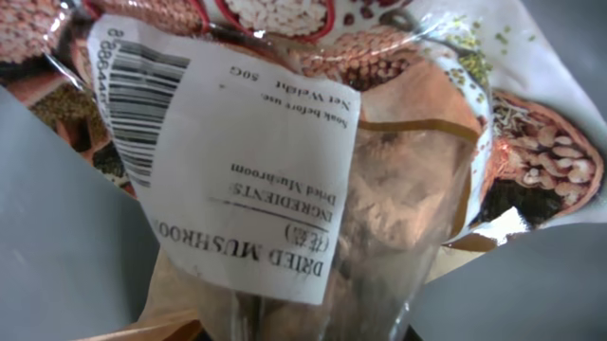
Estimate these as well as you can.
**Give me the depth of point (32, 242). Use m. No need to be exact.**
0.15m.

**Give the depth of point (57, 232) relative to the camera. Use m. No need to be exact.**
0.15m.

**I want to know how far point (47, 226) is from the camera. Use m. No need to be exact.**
0.15m.

